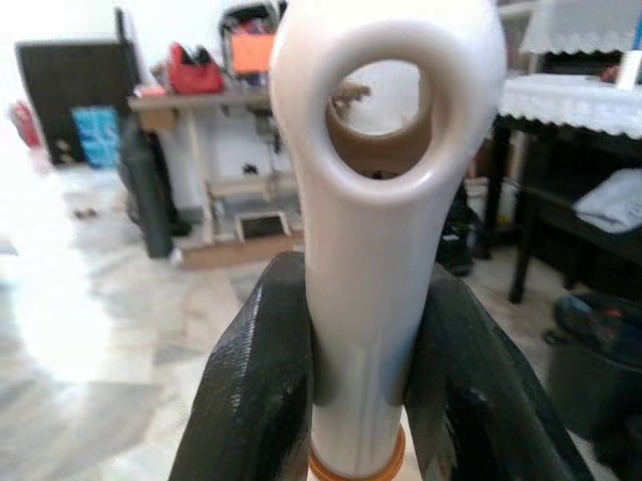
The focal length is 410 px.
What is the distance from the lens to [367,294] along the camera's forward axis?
62mm

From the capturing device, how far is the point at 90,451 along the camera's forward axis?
0.951m

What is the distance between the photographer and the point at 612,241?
1.016m

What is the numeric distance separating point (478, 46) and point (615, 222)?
1.163 m

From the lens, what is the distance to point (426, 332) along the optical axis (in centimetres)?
7.1

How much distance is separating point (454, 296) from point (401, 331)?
14 mm

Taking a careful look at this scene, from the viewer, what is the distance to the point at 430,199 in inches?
2.25

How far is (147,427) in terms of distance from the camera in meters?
1.007

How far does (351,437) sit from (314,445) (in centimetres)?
1.1

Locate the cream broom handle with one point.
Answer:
(375, 200)

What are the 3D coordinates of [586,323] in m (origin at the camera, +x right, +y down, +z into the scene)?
(0.611, 0.198, 0.948)

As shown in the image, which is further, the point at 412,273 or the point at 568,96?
the point at 568,96

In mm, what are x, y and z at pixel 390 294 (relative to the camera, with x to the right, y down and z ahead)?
(10, 9, 62)

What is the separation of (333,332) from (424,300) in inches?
0.64

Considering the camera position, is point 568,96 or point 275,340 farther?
point 568,96

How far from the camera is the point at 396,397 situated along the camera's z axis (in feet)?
0.261

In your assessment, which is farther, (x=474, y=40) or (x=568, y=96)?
(x=568, y=96)

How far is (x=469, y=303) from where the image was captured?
0.073 meters
